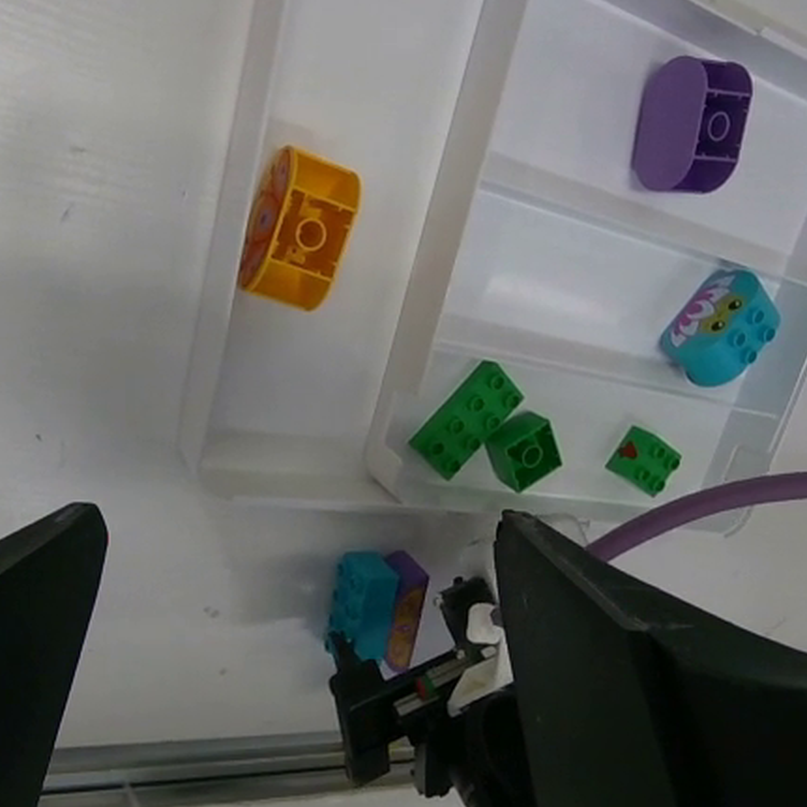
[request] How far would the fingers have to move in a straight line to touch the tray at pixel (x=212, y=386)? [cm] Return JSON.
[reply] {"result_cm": 18.3}
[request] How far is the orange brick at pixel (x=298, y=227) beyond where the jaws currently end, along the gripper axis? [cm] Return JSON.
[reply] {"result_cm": 17.7}
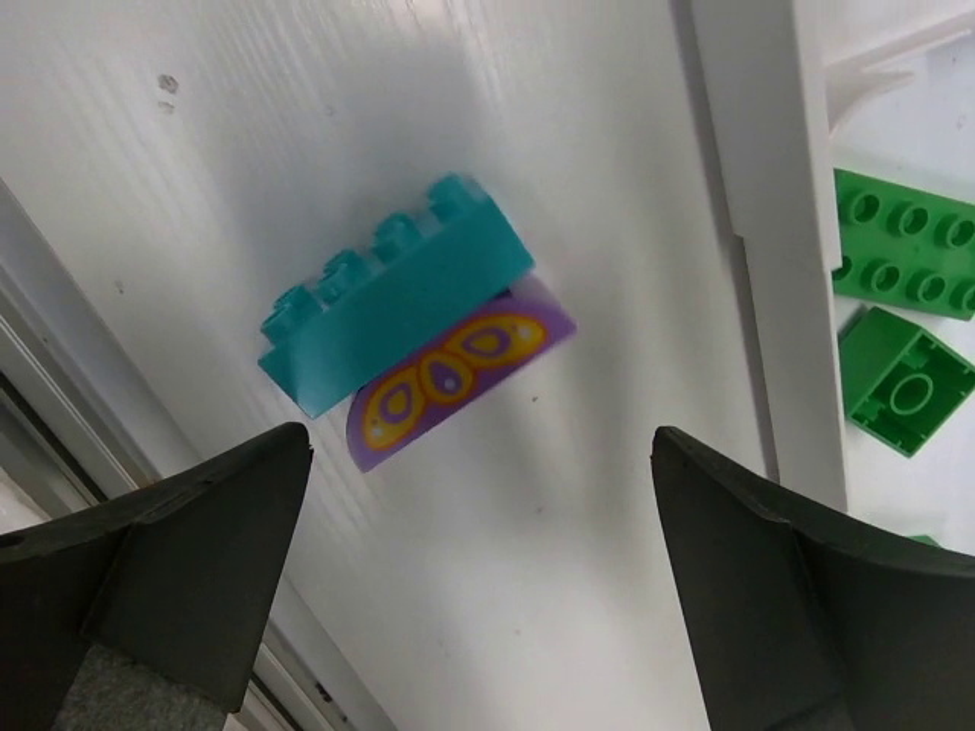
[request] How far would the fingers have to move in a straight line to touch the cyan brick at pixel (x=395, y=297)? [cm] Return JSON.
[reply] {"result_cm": 4.1}
